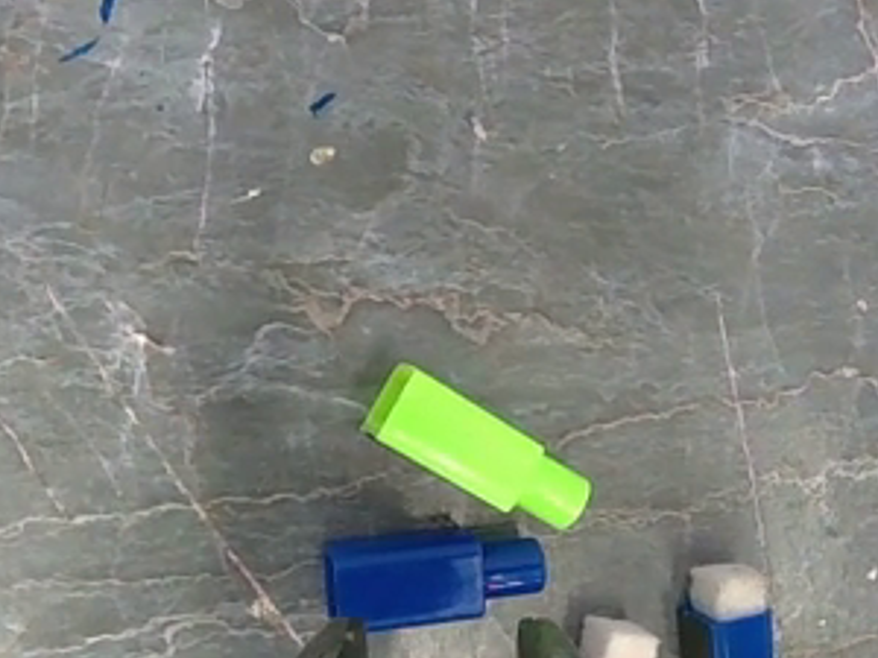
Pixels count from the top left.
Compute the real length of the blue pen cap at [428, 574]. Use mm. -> 34 mm end to end.
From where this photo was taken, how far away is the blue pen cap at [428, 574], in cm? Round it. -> Somewhere near 17 cm.
